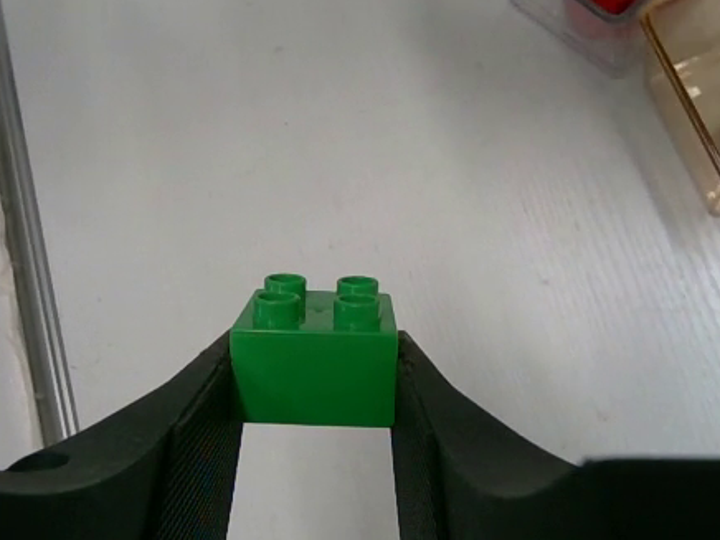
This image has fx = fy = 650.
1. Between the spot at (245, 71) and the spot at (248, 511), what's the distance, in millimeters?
Around 254 millimeters, point to point.
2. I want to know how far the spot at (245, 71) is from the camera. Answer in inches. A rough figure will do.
Approximately 15 inches.
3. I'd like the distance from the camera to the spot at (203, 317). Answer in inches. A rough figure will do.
Roughly 15 inches.
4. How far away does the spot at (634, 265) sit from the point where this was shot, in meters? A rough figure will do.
The spot at (634, 265) sits about 0.30 meters away.
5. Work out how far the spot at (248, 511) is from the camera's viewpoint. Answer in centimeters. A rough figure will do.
Depth: 35 centimeters.
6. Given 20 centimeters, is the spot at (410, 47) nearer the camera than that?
no
